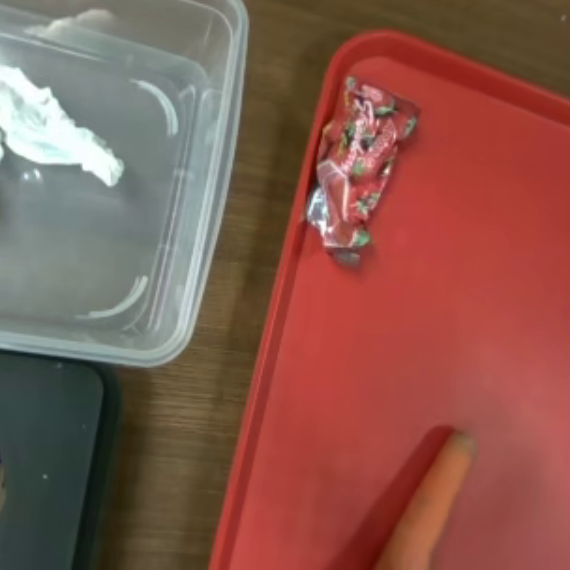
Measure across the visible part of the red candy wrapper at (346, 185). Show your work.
Actual size ~ 11.0 cm
Opposite edges: (324, 243), (383, 91)
Size in pixels = sqrt((383 - 324)**2 + (243 - 91)**2) = 163 px
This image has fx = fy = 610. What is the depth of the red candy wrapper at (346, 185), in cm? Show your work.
Depth = focal length * actual size / size in pixels = 610 * 11.0 / 163 = 41.2 cm
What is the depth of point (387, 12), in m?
0.439
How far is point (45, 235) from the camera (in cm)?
34.5
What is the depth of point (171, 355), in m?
0.259
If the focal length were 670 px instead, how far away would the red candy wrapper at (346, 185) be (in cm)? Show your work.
Depth = focal length * actual size / size in pixels = 670 * 11.0 / 163 = 45.2 cm
